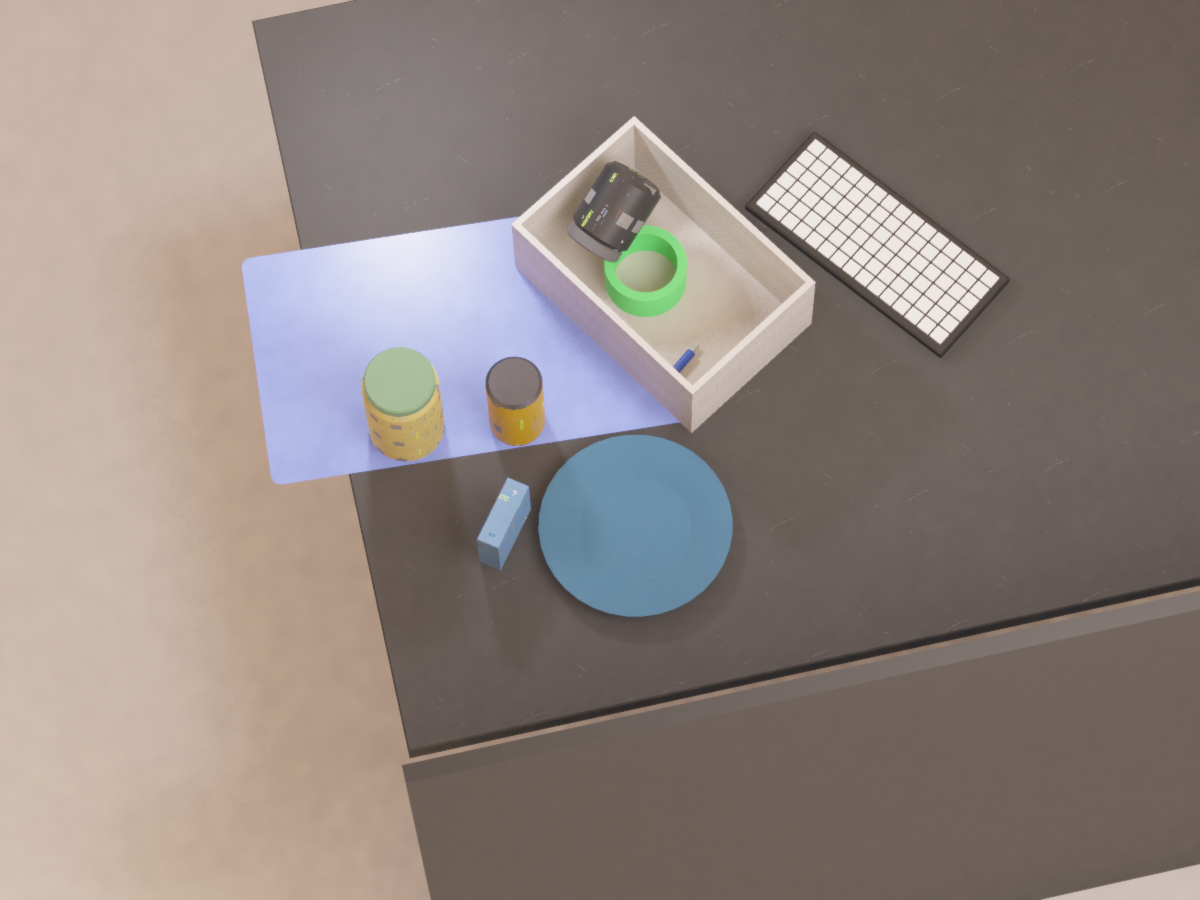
Is the camera more than 200 cm away from the spot at pixel [590, 257]? Answer yes or no. Yes.
From the camera, how far is the spot at pixel [622, 196], in centimetres? ~439 cm.
What depth does the camera see the jar @ [613, 211] at, in centimetres? ~439 cm.
Not the pixel distance, the real one: how far is the spot at pixel [807, 309] from the spot at pixel [625, 290], in centimetres? ~22 cm.
How far away from the viewer does the keyboard @ [877, 244] sit, in centimetres? ~450 cm.
